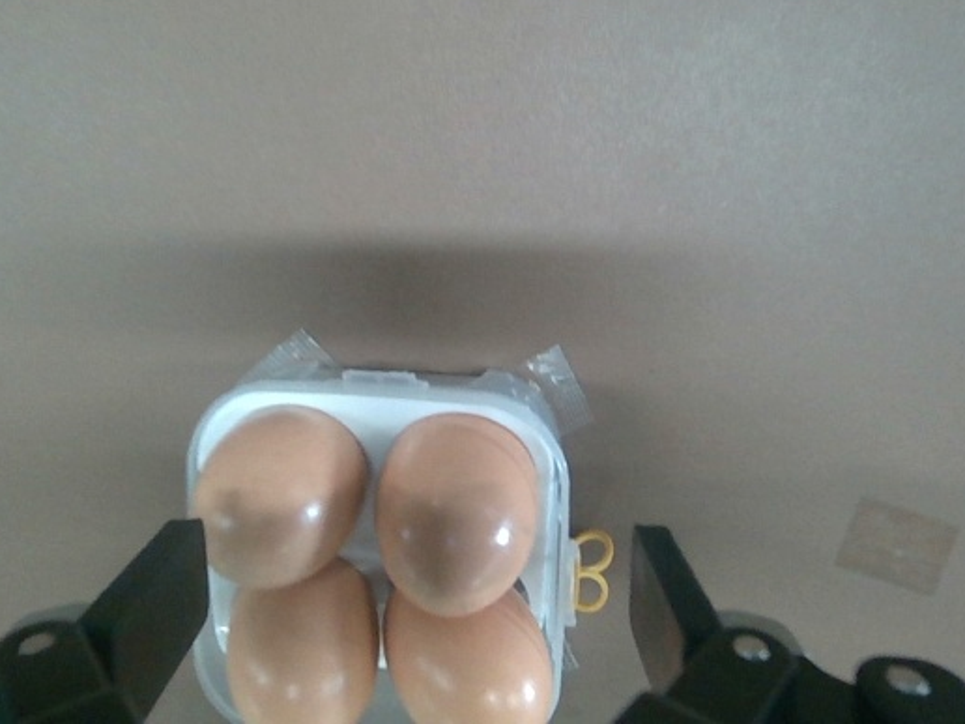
Pointing the fingers straight at the brown egg at (279, 491) calls for a shift of 3.7 cm to the left and 0.6 cm up.
Along the tool axis, the brown egg at (279, 491) sits beyond the tool tip by 1.4 cm.
